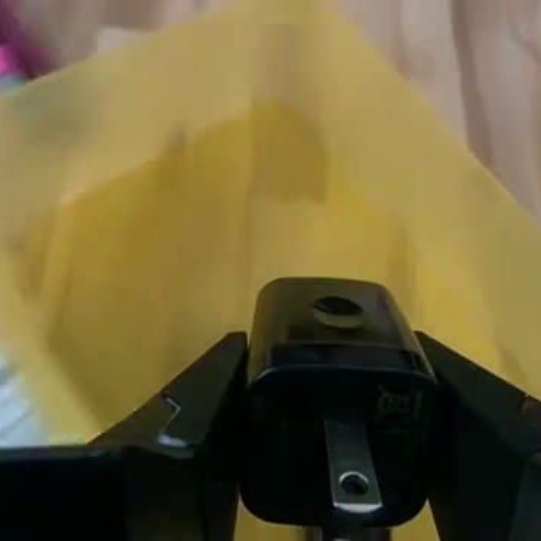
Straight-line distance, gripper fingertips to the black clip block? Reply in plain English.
0.034 m, roughly.

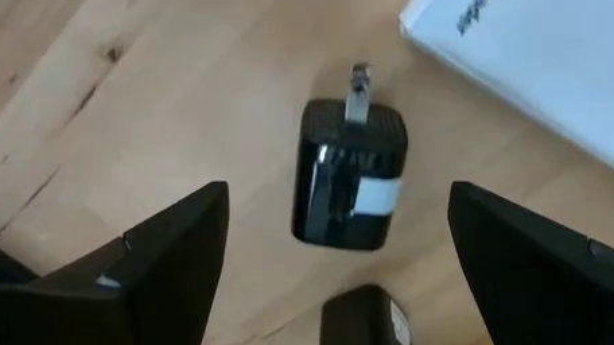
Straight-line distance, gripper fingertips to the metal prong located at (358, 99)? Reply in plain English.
0.035 m, roughly.

